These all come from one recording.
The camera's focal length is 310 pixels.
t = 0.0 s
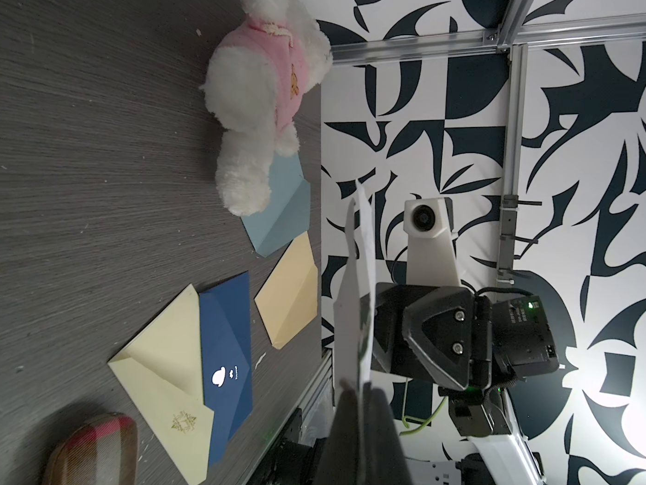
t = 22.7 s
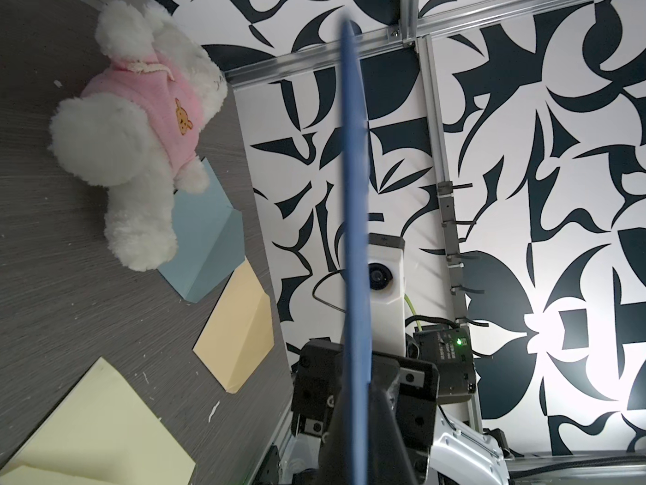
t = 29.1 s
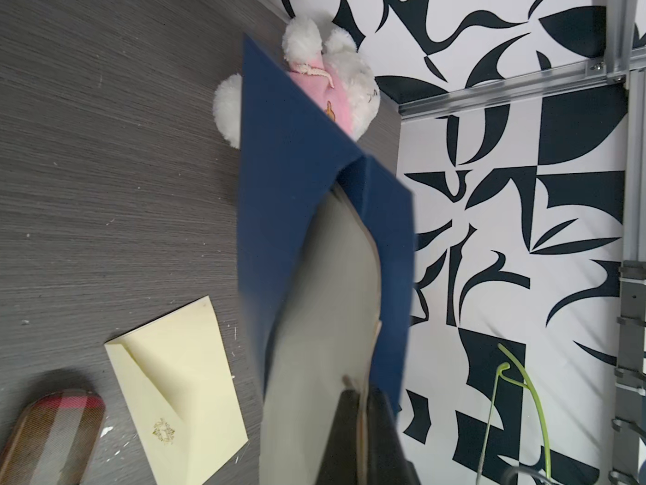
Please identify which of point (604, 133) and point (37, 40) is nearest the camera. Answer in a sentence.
Point (37, 40) sits closer.
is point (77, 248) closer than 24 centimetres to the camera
no
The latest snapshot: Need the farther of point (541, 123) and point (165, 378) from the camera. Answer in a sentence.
Point (541, 123) is the more distant one.
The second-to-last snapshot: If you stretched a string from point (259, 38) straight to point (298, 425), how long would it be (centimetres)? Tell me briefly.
About 65.0 centimetres.
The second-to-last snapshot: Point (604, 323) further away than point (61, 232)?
yes
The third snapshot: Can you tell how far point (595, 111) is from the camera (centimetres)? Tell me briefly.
Close to 50.3 centimetres.
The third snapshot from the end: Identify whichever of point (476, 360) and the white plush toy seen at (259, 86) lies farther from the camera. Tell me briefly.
The white plush toy seen at (259, 86).
